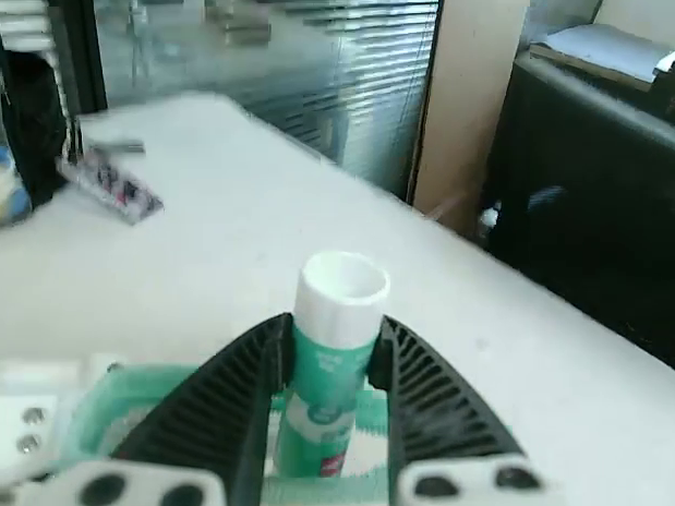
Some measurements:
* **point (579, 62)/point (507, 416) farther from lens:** Point (579, 62).
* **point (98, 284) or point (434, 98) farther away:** Point (434, 98).
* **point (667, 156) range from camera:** 476 mm.
